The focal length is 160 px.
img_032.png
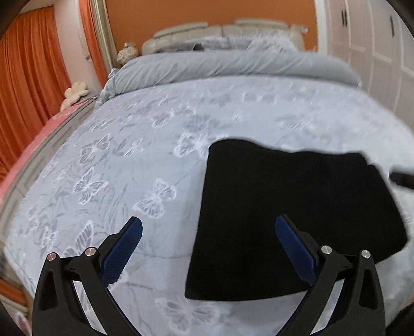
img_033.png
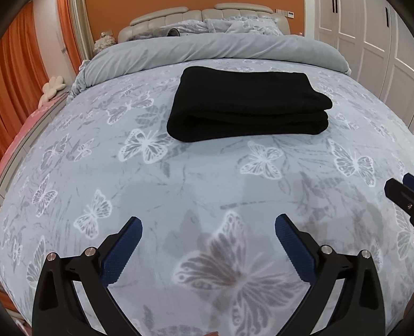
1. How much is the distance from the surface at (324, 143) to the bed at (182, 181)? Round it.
25 cm
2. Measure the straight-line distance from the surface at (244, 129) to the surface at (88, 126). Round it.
43 cm
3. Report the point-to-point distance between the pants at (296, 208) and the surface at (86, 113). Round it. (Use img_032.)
209 cm
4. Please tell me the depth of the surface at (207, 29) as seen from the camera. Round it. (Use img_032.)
131 cm
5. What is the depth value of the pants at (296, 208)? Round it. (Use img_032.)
17 cm
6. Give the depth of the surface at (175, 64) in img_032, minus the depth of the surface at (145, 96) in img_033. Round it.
40 cm
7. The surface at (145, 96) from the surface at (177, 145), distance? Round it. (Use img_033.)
29 cm
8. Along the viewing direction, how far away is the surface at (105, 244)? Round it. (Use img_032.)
7 cm
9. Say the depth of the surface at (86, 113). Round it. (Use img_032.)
144 cm
